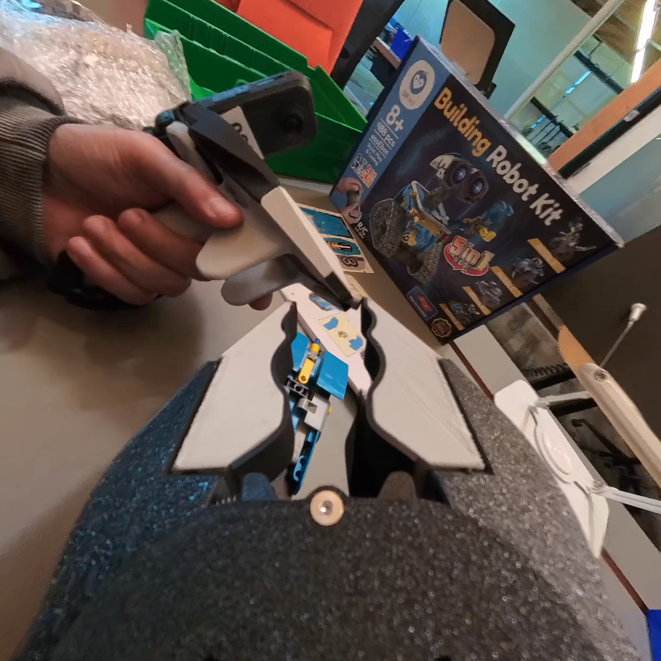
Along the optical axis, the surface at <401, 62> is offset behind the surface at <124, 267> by 19 centimeters.
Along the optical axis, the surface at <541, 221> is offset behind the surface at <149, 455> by 24 centimeters.
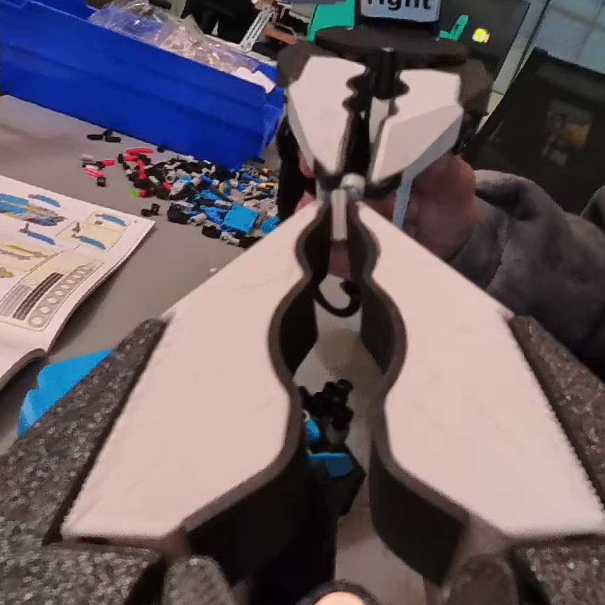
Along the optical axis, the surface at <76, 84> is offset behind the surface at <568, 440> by 53 centimeters.
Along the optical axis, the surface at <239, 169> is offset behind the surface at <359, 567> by 39 centimeters.
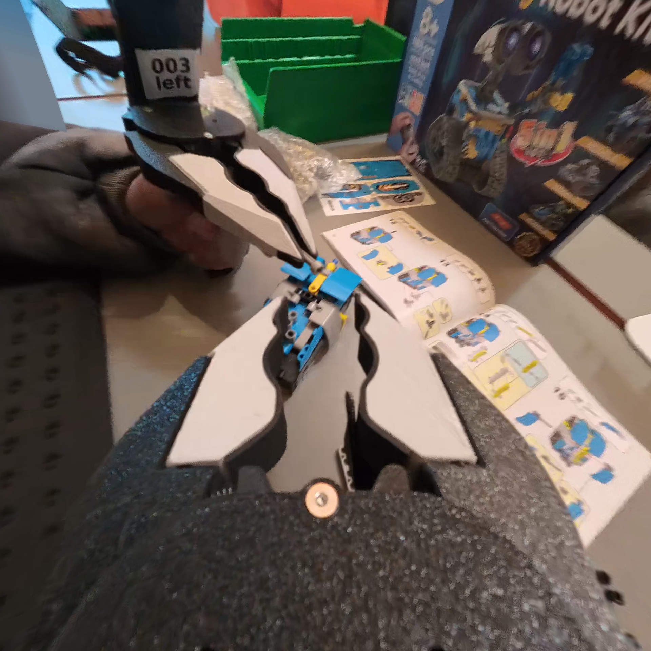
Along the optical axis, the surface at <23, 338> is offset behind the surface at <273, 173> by 4 centimeters.
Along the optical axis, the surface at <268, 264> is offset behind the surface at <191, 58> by 13 centimeters.
